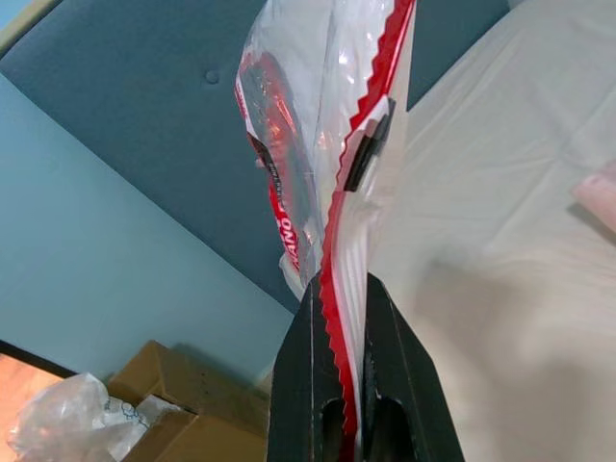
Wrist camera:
[request] I want to know how far pixel 155,231 is from the camera.
A: 33.6 inches B: 18.2 inches
[reply] A
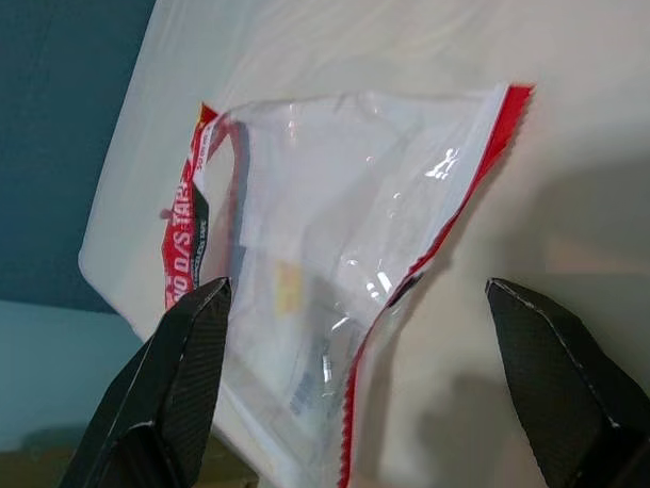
[request] I want to know how far pixel 416,194 is from the camera.
A: 2.7 inches B: 4.2 inches
[reply] B
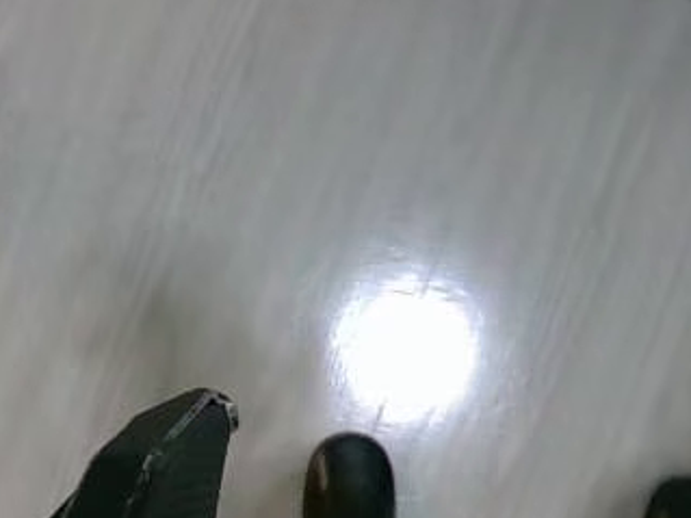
[request] I want to know how far pixel 414,482 is from the camera.
A: 46.1 inches B: 14.3 inches C: 7.9 inches D: 25.6 inches
[reply] D
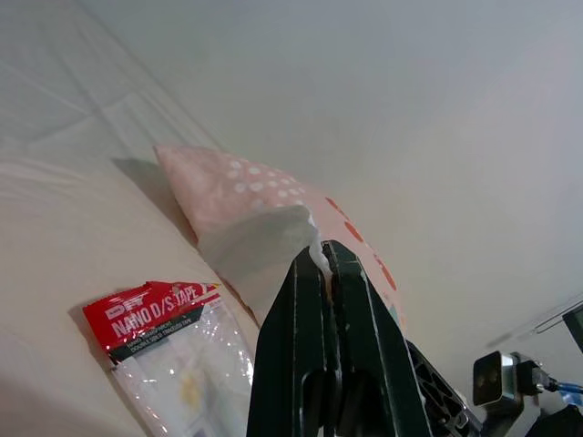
[request] I want to know how far pixel 203,320 is from the camera.
A: 6.7 inches B: 30.2 inches C: 14.2 inches
[reply] C
